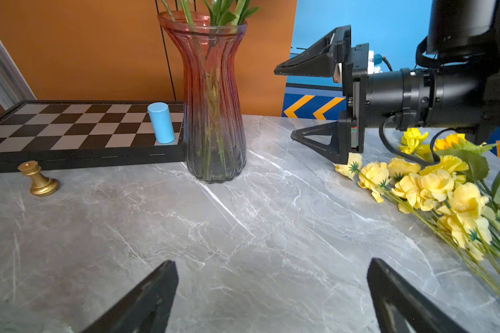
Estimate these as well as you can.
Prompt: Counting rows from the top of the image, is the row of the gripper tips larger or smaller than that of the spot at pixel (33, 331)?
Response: Smaller

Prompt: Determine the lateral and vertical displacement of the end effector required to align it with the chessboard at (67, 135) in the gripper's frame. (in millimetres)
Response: Left: 343 mm, then down: 30 mm

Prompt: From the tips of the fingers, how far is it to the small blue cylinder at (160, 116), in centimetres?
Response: 30 cm

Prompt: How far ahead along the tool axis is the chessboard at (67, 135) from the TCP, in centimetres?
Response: 25 cm

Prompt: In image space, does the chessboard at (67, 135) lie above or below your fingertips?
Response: Above

